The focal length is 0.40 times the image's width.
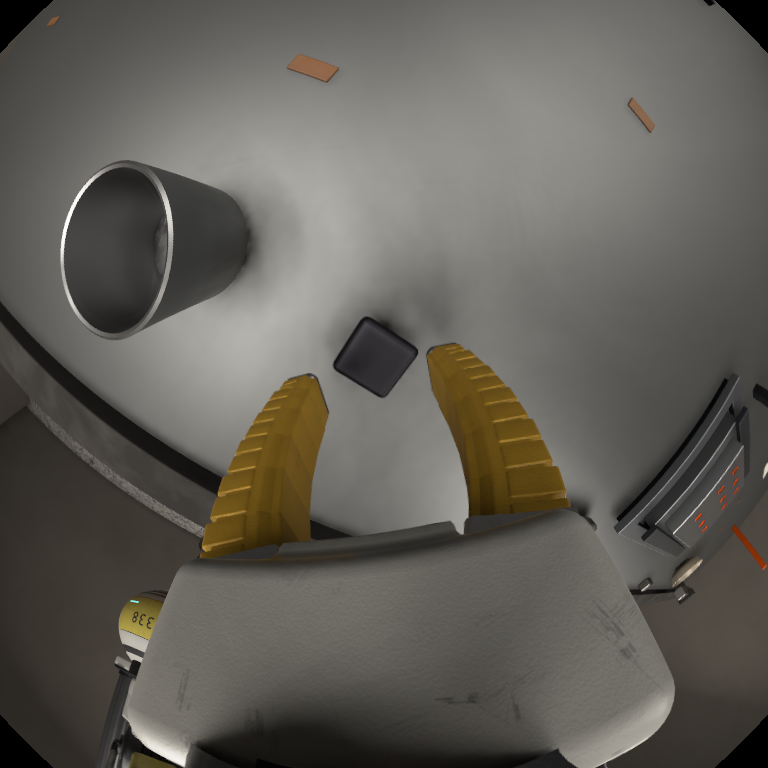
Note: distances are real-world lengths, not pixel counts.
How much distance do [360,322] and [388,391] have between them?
52 millimetres

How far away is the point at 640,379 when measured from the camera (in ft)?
0.789

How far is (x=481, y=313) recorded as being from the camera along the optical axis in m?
0.211

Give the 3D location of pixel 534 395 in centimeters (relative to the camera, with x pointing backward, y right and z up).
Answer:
(-24.2, 13.0, -1.0)

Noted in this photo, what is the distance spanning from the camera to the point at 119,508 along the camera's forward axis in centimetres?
124.9

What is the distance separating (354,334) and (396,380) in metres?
0.042

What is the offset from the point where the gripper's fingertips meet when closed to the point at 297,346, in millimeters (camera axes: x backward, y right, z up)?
(-48, -59, 28)

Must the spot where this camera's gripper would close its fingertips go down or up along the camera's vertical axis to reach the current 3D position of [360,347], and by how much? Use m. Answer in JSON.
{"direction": "up", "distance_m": 0.025}

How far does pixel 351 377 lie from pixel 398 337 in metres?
0.042

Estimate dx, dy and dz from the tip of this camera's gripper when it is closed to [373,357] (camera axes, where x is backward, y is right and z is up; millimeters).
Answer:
(-32, -2, 18)

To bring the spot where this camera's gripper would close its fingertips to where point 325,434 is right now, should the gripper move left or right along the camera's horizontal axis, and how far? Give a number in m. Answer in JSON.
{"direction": "left", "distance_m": 0.044}

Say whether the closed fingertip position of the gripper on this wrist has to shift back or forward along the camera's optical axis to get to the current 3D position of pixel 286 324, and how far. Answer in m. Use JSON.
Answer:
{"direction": "forward", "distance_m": 0.041}

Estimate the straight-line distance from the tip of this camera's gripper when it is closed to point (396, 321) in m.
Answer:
0.064

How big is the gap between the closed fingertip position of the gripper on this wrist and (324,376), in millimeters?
71

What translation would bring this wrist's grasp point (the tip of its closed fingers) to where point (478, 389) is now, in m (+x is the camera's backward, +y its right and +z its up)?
(0.059, 0.039, -0.001)

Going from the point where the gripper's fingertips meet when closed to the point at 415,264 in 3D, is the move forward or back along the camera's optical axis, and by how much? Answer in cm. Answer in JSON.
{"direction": "forward", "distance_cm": 2.7}

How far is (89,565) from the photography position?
0.856 m

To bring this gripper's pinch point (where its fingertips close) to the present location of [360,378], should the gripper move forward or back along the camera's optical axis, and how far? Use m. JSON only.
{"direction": "forward", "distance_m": 0.039}

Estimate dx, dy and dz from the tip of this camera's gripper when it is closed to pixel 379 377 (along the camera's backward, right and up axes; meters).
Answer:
(-0.038, 0.002, 0.005)

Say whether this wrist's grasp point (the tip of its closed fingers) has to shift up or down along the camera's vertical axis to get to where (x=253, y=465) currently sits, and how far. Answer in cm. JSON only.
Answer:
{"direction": "down", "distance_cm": 2.7}
